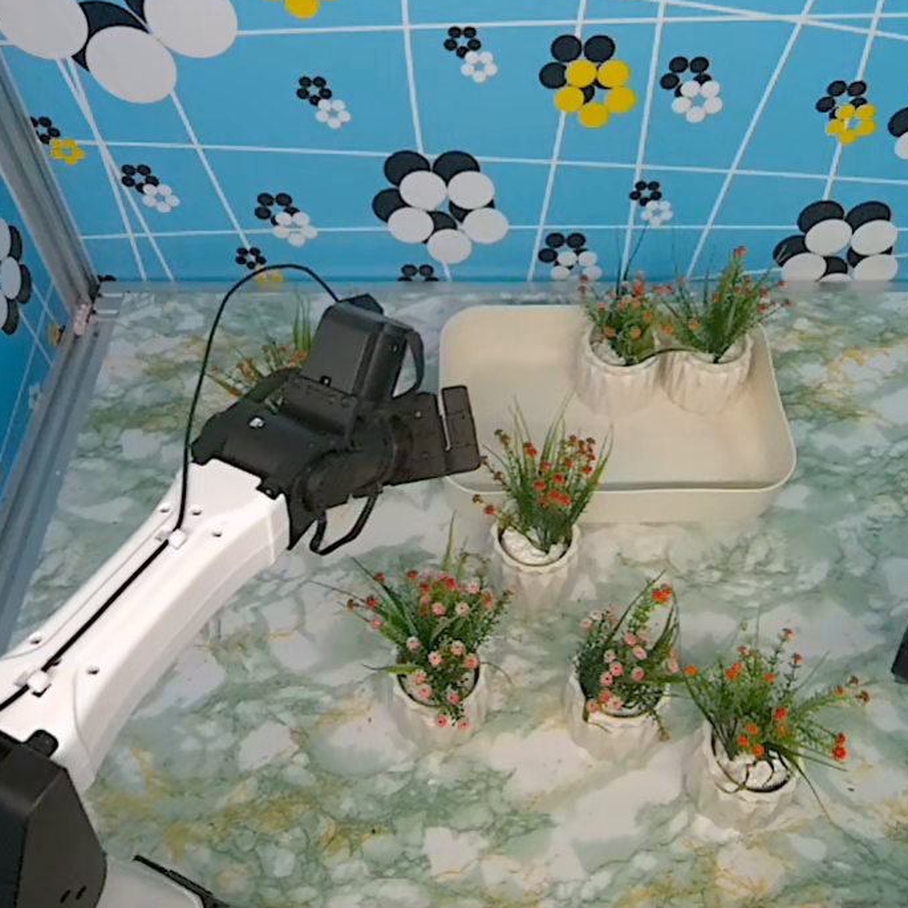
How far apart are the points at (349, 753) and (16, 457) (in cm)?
54.8
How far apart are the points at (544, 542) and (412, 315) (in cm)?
40.0
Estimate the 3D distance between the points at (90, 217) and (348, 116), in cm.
35.4
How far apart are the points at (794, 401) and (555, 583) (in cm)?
38.7
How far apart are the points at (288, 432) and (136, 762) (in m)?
0.463
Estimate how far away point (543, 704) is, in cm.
89.9
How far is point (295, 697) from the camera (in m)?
0.906
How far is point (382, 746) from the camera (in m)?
0.875
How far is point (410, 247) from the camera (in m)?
1.214
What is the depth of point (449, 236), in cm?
121.3
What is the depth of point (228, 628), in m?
0.946
